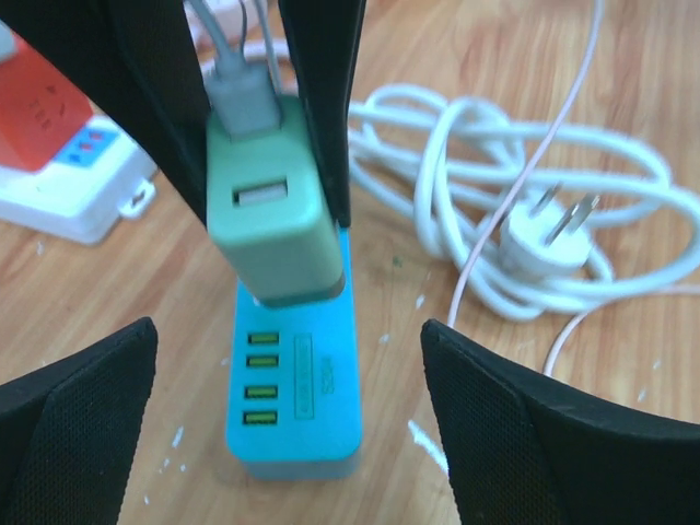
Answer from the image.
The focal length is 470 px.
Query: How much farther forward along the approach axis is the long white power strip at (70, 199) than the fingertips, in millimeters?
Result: 108 mm
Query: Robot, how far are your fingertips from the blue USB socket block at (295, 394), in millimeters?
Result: 36 mm
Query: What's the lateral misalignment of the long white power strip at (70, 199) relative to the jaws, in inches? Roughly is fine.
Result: 5 in to the left
